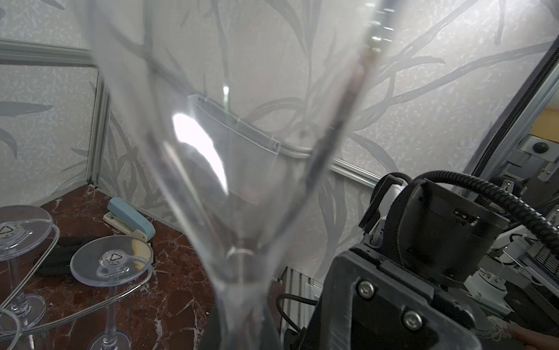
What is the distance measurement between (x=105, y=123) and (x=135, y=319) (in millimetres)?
577

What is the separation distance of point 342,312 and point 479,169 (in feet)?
2.382

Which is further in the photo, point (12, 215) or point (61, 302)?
point (61, 302)

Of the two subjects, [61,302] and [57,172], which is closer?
[61,302]

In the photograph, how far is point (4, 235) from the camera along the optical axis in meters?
0.204

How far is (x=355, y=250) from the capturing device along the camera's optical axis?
0.170m

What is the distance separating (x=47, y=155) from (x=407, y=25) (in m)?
0.977

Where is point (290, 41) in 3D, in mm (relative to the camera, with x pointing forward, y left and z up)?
(601, -20, 290)

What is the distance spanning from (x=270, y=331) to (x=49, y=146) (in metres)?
0.851

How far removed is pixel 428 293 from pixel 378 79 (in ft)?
2.035

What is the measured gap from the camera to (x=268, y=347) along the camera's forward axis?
7.1 cm

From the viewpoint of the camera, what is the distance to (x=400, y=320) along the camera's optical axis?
0.135 m

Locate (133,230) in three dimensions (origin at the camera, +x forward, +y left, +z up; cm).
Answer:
(67.2, 40.6, -14.4)

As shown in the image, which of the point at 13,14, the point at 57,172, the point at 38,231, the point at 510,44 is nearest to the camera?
the point at 38,231

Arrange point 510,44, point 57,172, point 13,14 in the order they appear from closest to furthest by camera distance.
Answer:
point 13,14
point 510,44
point 57,172

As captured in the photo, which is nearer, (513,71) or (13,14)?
(13,14)

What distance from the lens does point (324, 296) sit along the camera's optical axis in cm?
13.8

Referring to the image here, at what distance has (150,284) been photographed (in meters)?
0.593

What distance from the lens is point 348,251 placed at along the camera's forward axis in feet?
0.549

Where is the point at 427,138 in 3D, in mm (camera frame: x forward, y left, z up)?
(712, -364, 88)

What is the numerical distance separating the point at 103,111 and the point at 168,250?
461 millimetres

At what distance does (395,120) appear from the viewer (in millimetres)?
705

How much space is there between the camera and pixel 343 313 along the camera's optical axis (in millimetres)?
121
